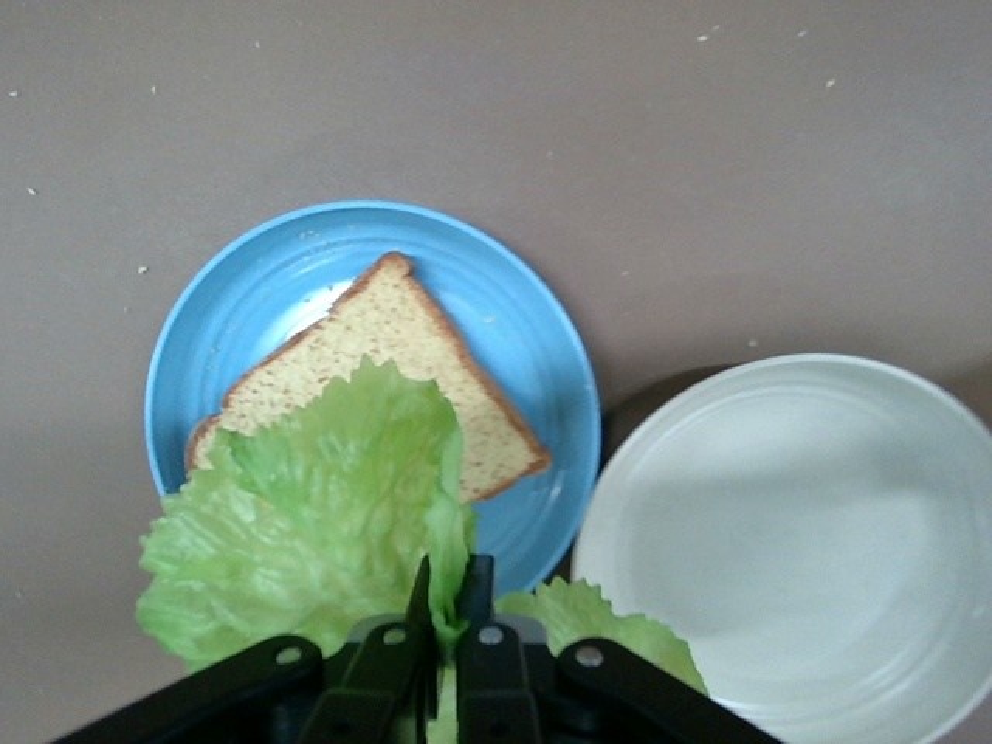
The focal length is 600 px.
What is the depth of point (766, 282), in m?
0.273
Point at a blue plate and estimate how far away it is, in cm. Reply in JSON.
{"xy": [279, 273], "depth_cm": 27.4}
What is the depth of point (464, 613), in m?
0.129
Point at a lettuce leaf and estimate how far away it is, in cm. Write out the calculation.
Location: (316, 518)
Edges: (150, 527), (458, 499)
Apparent span = √((458 − 150)² + (527 − 499)²) = 309 px
Physical span ≈ 9.0 cm
Depth = focal length × physical span / apparent span = 600 × 9.0 / 309 = 17.5 cm
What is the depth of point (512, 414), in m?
0.270
